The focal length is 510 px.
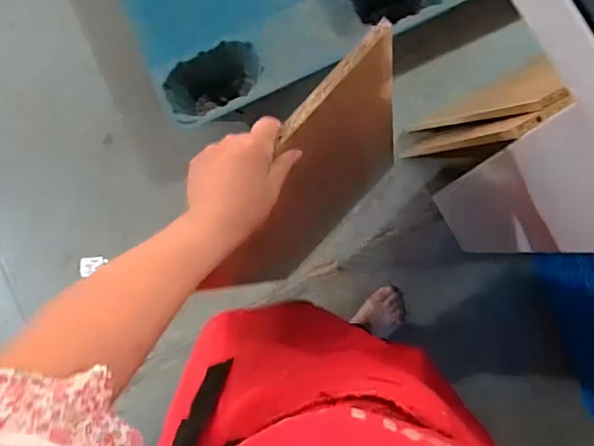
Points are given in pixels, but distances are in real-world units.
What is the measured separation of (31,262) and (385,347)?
1179 mm

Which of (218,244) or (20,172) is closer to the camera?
(218,244)

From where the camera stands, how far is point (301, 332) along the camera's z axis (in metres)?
0.622

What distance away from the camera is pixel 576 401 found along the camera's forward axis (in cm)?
111.9

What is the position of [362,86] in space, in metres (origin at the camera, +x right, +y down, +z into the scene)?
(0.067, -0.139, 0.522)

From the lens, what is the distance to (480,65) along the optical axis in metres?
1.203

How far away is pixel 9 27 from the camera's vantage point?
1367 mm

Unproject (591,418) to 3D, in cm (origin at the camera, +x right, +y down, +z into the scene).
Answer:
(63.7, 42.3, 110.1)

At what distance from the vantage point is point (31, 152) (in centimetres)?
139.5

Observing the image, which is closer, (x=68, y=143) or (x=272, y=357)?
(x=272, y=357)

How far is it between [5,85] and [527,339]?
1.476 m

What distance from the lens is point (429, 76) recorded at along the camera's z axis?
4.164ft

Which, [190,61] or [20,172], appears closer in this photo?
[190,61]

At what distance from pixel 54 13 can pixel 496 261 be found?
1.307m

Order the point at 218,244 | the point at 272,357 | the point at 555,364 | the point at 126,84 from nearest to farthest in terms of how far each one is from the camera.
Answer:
the point at 218,244 < the point at 272,357 < the point at 555,364 < the point at 126,84

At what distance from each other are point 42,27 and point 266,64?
2.246ft

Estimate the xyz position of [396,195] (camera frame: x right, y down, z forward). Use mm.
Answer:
(246, -67, 1262)

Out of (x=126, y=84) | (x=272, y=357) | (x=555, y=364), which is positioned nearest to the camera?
(x=272, y=357)

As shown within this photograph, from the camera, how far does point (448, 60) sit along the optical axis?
122.6 cm

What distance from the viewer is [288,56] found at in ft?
3.751

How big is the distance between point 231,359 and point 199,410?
102 millimetres

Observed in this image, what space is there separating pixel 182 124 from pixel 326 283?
521mm

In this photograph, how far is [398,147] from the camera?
128.2cm
